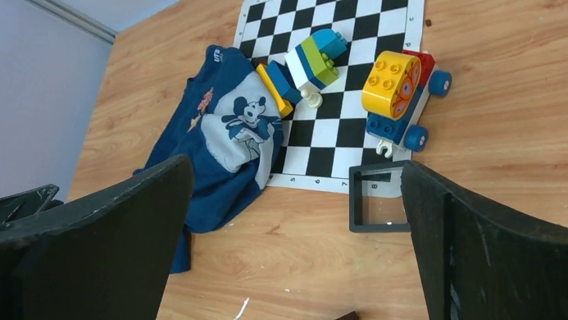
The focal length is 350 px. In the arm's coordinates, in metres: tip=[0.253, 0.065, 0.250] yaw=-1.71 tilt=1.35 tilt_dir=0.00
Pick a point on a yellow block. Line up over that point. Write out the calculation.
Yellow block: at (285, 108)
Where the gripper would land: (440, 229)
Error right in the image: about -0.166 m
Error up in the image: about 0.164 m
Image right, in the arm's axes = (cos(yaw), sin(yaw)) = (cos(-1.71), sin(-1.71)) = (-0.139, -0.990)
Image up, in the arm's axes = (-sin(yaw), cos(yaw)) = (0.990, -0.139)
Move = error right * image right + error up * image up = -0.166 * (-0.139, -0.990) + 0.164 * (0.990, -0.139) = (0.185, 0.142) m
New position = tip + move = (0.253, 0.065) + (0.185, 0.142) = (0.438, 0.207) m
Distance to move = sqrt(0.185^2 + 0.142^2) = 0.233 m
Lined up before moving (within 0.02 m)? 0.233 >= 0.02, so no
